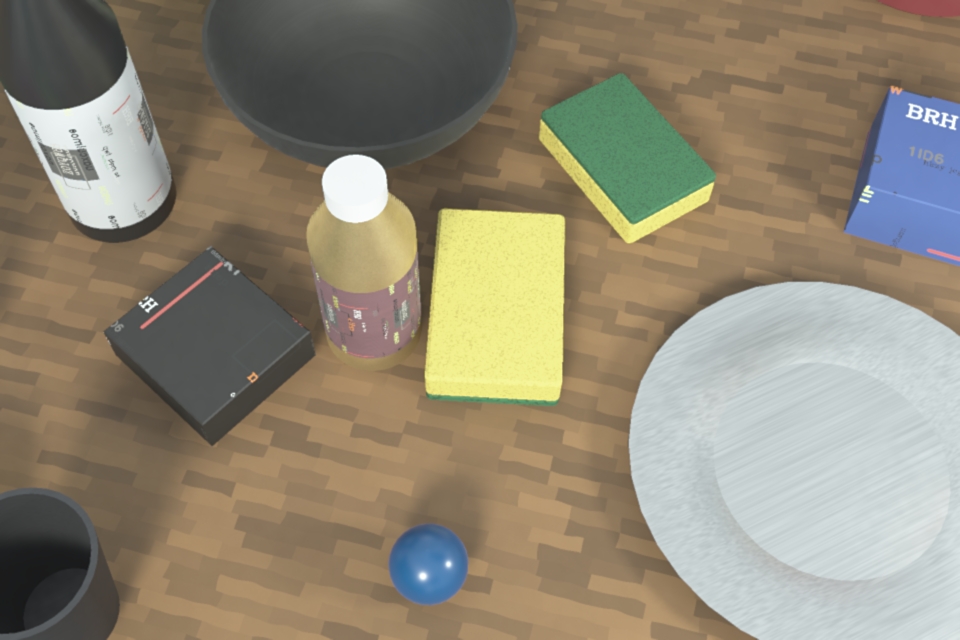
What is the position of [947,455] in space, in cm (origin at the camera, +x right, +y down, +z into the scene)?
(25.3, 7.3, 62.4)

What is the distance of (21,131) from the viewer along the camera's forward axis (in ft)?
2.403

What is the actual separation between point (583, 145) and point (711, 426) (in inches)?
7.47

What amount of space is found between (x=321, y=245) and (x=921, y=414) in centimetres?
34.1

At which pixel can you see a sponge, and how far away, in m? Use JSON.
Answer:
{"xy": [496, 308], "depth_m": 0.641}

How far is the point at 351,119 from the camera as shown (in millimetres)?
736

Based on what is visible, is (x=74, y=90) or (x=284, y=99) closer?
(x=74, y=90)

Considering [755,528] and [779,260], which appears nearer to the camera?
[755,528]

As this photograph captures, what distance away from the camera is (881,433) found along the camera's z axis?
63.0 cm

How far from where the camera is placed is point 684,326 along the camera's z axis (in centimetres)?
65.0

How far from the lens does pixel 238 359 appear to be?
620mm

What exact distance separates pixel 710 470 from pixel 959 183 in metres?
0.226

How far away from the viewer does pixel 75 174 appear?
63.3 centimetres

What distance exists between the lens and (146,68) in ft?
2.495

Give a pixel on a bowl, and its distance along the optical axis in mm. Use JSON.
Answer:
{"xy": [359, 72], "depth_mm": 756}

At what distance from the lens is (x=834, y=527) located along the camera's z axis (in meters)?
0.602

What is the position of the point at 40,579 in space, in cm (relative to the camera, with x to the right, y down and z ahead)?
(-22.2, 13.1, 58.0)

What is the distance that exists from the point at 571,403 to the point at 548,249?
90 mm

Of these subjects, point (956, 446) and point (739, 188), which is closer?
point (956, 446)
